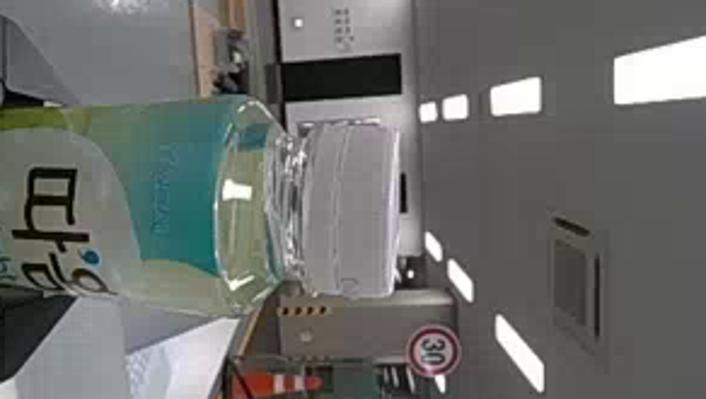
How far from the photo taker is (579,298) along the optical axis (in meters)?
3.410

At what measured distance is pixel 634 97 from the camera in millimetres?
2770

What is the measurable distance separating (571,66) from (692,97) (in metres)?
1.004

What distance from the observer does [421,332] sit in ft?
16.372

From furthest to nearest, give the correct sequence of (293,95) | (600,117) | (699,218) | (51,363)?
(293,95) → (600,117) → (699,218) → (51,363)

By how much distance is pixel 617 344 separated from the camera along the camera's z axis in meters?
3.056

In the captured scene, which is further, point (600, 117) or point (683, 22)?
point (600, 117)

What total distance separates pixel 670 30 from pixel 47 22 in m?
2.657

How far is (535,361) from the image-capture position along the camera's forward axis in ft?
13.147

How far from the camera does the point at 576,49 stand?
128.49 inches

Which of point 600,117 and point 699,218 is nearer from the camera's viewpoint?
point 699,218

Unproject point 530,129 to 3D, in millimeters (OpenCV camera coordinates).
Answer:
(1261, -506, 3914)

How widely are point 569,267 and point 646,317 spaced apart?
0.737 meters

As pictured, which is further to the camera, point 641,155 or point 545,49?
point 545,49

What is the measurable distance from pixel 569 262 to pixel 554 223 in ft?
0.937

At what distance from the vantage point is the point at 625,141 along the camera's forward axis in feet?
9.448

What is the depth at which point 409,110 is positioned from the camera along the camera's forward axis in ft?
22.627

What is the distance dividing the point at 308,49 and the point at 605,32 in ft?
14.495

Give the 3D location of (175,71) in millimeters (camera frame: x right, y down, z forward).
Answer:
(-1093, -789, 3109)

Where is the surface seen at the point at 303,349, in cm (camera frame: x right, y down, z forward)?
(-57.5, 170.4, 592.0)

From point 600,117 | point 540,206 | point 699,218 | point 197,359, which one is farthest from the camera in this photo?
point 540,206

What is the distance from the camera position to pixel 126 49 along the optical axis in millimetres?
2466

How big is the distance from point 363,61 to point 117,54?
15.699 ft
